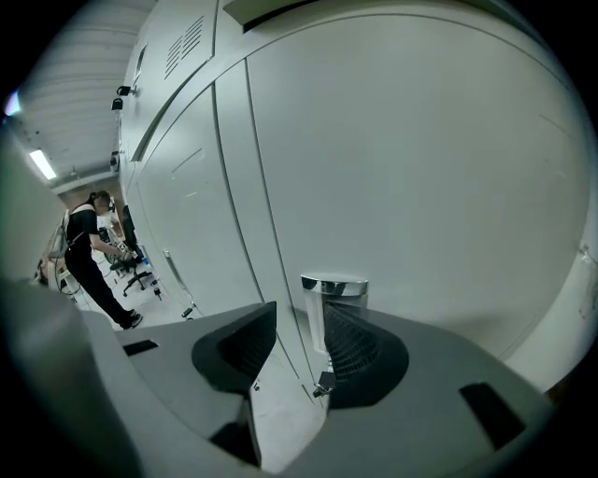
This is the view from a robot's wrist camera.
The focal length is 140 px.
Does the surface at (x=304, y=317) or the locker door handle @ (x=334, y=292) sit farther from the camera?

The surface at (x=304, y=317).

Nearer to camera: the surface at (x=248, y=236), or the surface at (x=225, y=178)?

The surface at (x=225, y=178) is nearer.

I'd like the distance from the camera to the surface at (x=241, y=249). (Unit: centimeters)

Around 11.5 centimeters.

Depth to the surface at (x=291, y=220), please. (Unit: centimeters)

The camera is 8.9 centimeters from the surface at (x=291, y=220).

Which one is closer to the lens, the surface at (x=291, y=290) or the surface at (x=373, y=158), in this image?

The surface at (x=373, y=158).

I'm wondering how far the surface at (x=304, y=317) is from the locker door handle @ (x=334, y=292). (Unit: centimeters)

I'd say 4.5 centimeters.

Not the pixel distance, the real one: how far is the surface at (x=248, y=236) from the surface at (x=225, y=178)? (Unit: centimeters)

roughly 4.8 centimeters

